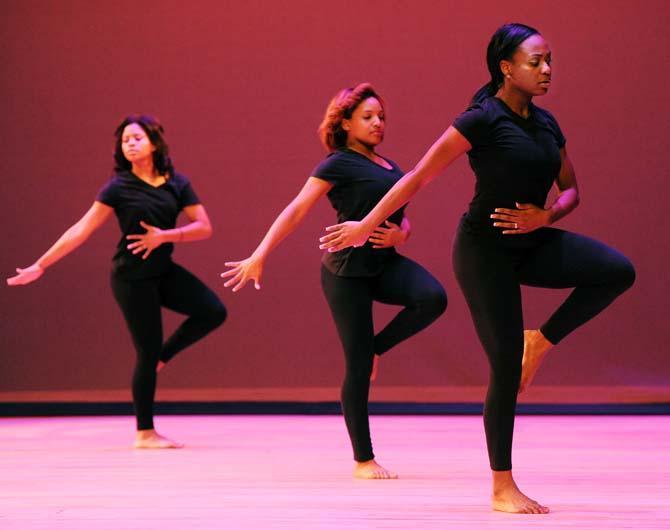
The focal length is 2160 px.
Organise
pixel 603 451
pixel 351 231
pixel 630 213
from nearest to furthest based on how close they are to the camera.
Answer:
pixel 351 231 < pixel 603 451 < pixel 630 213

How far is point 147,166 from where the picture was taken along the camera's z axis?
375 inches

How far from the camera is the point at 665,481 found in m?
6.95

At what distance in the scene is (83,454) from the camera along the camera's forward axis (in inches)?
344

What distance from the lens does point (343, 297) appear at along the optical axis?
24.0 feet

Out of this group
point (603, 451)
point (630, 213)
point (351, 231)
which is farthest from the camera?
point (630, 213)

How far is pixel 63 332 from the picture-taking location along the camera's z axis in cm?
1249

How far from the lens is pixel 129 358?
41.0 feet

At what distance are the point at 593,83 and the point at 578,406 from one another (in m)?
1.76

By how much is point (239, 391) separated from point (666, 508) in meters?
6.56

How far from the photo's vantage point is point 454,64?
11940 mm

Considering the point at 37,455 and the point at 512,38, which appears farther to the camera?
the point at 37,455

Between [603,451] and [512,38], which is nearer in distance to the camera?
[512,38]

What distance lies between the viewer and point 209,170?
12.3m

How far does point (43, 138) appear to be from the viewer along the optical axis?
12.4m

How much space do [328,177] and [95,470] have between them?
4.48 ft

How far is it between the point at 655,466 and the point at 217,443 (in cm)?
249

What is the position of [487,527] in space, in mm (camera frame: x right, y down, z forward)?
(383, 660, 5420)

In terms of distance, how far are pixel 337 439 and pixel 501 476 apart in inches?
152

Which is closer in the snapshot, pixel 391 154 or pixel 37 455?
pixel 37 455

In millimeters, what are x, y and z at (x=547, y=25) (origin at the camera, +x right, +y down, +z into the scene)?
(1162, -1310, 11793)

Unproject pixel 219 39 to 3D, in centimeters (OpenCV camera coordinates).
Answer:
(-66, -128, 1223)

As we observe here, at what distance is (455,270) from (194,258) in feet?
21.2
